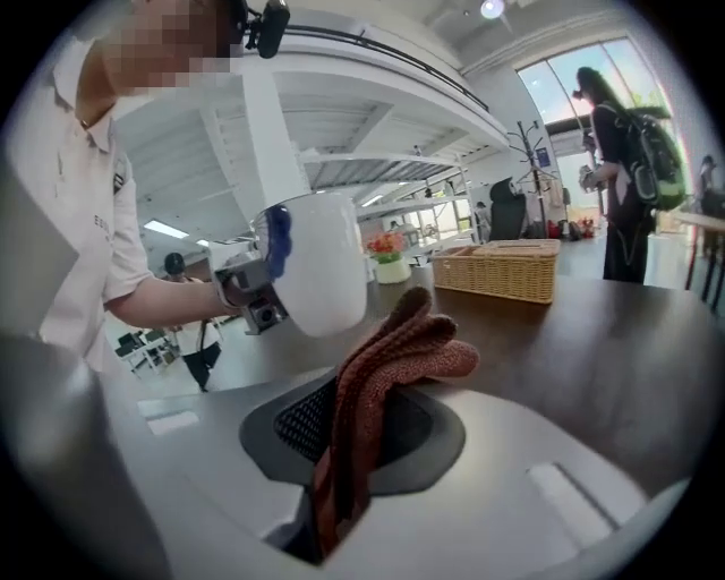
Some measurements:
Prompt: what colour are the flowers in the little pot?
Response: They're orange-red.

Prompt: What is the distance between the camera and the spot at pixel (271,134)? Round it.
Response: approximately 0.76 m

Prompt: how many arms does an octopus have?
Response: Eight arms.

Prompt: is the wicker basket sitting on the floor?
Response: No, it's on the dark table.

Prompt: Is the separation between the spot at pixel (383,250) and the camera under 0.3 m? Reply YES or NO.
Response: NO

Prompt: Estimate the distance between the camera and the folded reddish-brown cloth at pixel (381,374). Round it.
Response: approximately 0.07 m

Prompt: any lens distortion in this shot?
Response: Yes, strong fisheye with dark corners.

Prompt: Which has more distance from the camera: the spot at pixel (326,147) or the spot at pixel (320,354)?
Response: the spot at pixel (326,147)

